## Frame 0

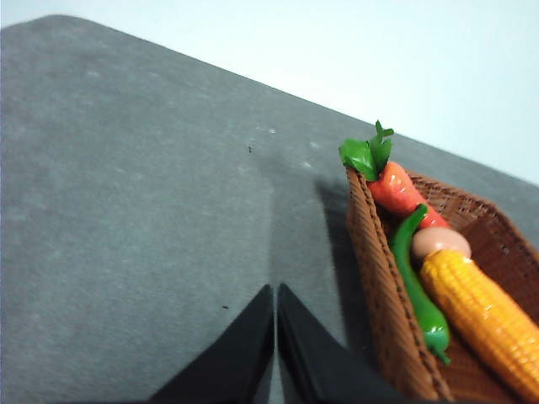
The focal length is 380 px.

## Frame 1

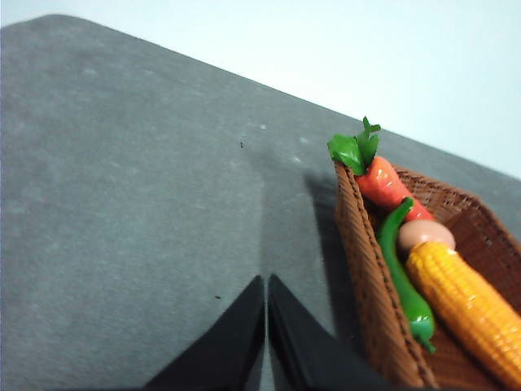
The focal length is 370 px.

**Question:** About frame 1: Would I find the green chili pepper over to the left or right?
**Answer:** right

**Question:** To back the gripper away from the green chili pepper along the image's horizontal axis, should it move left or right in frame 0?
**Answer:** left

